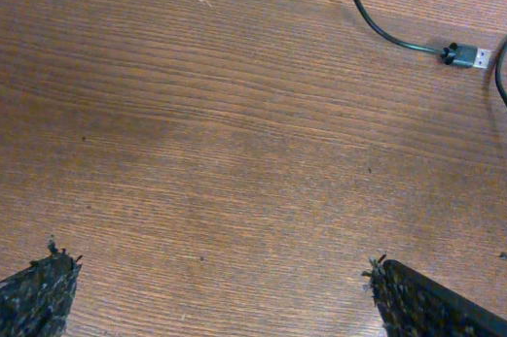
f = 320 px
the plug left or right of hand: right
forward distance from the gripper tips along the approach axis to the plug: 15.7 cm
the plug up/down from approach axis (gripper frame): 4.4 cm up
